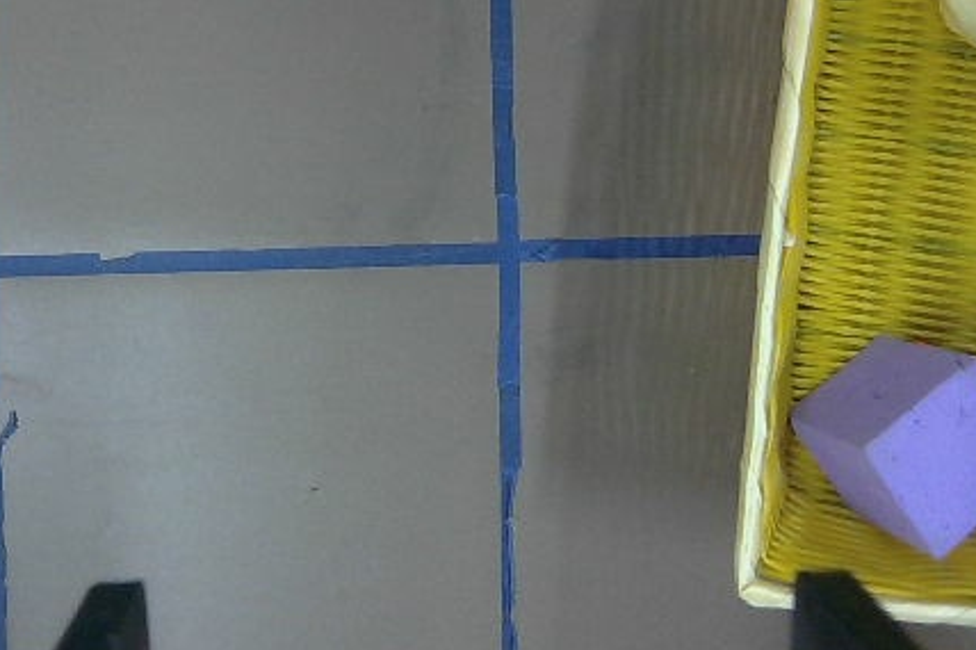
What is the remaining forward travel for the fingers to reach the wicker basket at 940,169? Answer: 32.7 centimetres ahead.
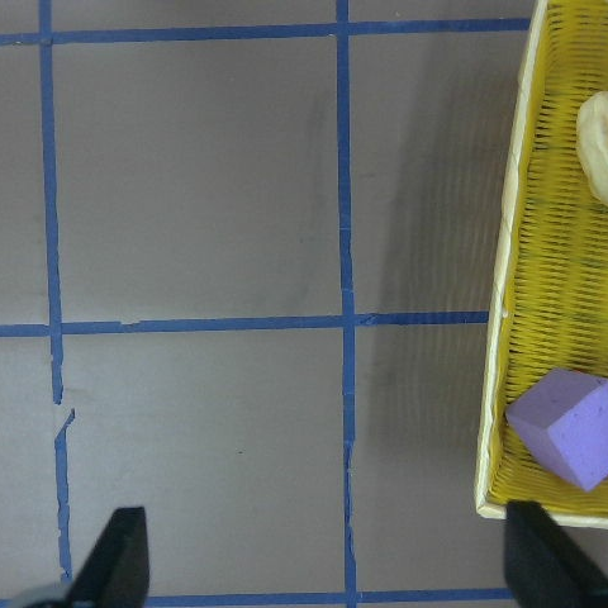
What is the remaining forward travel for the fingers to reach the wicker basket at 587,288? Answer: 32.7 centimetres ahead.
